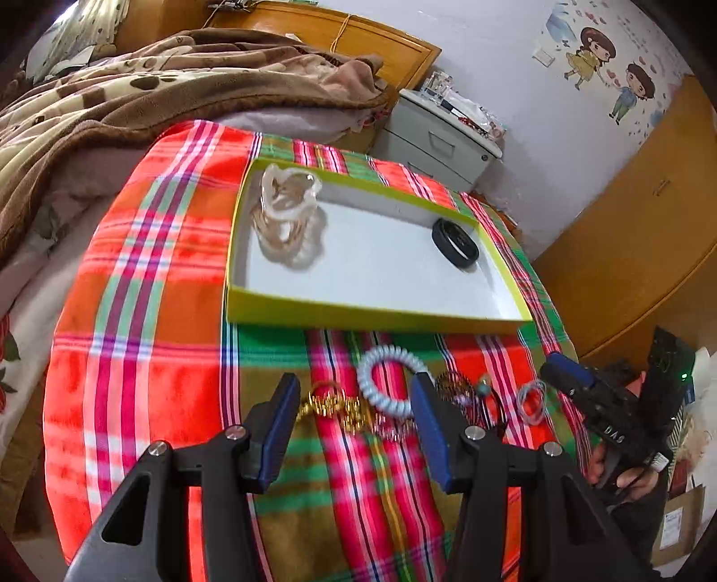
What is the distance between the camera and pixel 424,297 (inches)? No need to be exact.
9 inches.
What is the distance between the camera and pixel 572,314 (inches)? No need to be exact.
33 inches.
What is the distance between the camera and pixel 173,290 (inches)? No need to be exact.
6 inches.
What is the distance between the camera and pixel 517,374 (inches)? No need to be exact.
10 inches.
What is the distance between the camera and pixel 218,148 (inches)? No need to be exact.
9 inches.
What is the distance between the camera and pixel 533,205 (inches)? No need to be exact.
45 inches.
